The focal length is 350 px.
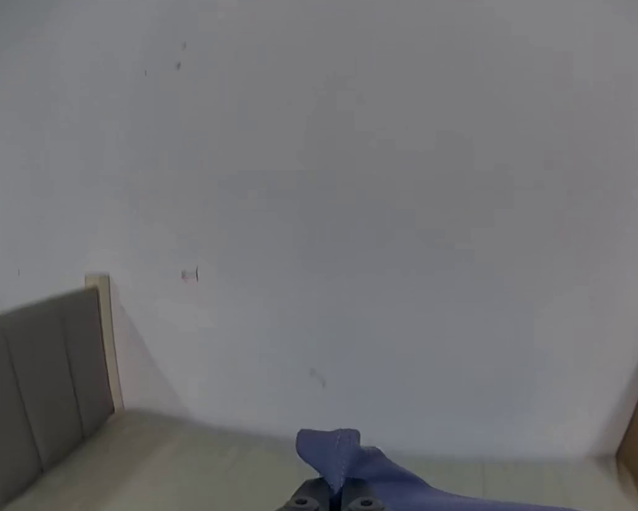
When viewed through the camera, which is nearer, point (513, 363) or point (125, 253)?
point (513, 363)

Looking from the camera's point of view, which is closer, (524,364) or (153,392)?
(524,364)

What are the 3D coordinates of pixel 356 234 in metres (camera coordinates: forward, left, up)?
(0.759, -0.080, 0.047)

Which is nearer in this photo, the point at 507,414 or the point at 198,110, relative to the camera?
the point at 507,414

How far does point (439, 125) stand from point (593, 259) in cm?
47.3

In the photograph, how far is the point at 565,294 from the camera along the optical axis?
680mm

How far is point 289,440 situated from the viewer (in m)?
0.786

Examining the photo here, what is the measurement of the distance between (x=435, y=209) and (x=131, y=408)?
98.2 centimetres

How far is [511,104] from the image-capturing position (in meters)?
0.681

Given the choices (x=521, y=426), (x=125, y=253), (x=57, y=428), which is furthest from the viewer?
(x=125, y=253)

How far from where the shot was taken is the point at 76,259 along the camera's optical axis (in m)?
0.898

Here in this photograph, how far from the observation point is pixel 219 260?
2.685 feet

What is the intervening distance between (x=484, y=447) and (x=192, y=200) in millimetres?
959

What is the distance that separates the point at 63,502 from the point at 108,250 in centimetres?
65.1

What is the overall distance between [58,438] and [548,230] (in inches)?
48.48

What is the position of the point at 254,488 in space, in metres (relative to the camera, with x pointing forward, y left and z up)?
(0.588, 0.138, -0.461)

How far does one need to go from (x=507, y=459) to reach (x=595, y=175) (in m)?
0.742

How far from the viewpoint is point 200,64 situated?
0.801 m

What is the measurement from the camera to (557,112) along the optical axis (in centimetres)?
66.0

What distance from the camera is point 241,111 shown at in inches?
31.08

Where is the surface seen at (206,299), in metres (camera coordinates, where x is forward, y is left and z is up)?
(0.831, 0.278, -0.102)

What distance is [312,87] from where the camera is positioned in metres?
0.757

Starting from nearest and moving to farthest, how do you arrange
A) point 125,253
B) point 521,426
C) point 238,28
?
point 521,426 → point 238,28 → point 125,253
